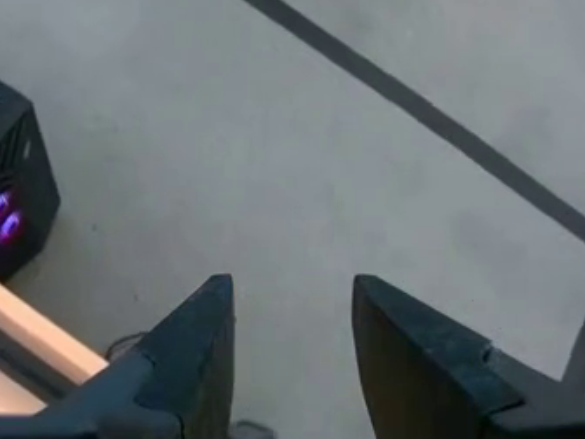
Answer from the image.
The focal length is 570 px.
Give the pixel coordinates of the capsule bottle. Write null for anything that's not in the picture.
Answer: null
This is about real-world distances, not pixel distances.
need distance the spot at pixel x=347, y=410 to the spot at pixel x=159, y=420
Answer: Approximately 4.2 ft.
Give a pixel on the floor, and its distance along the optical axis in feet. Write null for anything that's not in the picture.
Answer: x=295, y=361, 4.2 ft
